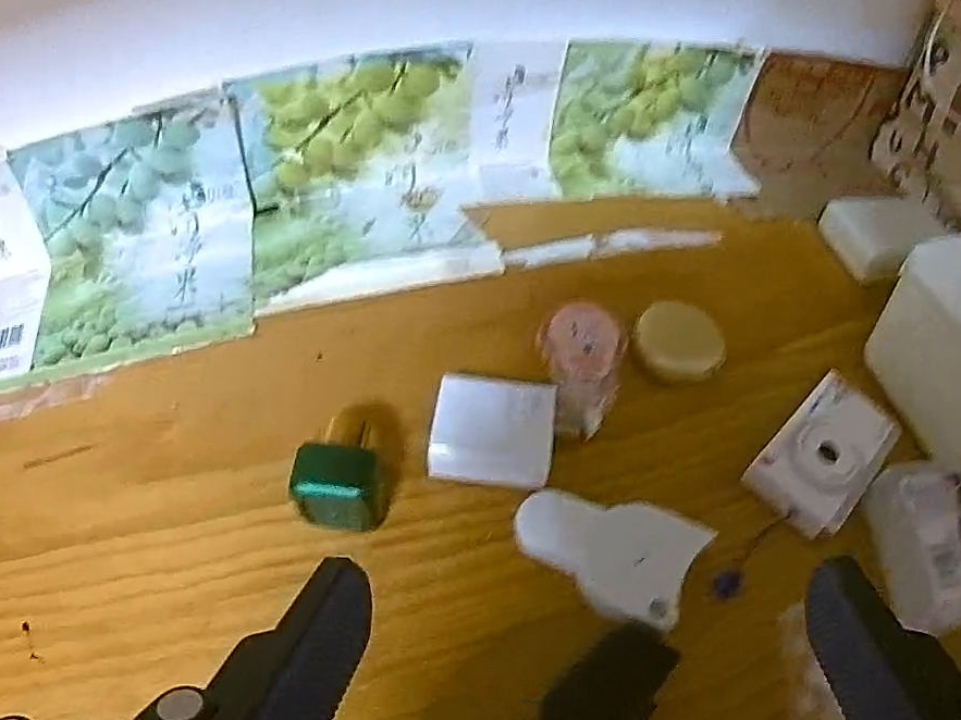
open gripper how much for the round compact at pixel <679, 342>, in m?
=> For the round compact at pixel <679, 342>, the width is 0.052 m.
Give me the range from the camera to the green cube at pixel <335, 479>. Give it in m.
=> Seen from the camera, the green cube at pixel <335, 479> lies at a depth of 0.262 m.
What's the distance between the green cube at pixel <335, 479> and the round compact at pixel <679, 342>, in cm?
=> Between the green cube at pixel <335, 479> and the round compact at pixel <679, 342>, the distance is 19.7 cm.
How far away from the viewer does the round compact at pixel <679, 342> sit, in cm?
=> Seen from the camera, the round compact at pixel <679, 342> lies at a depth of 36.6 cm.
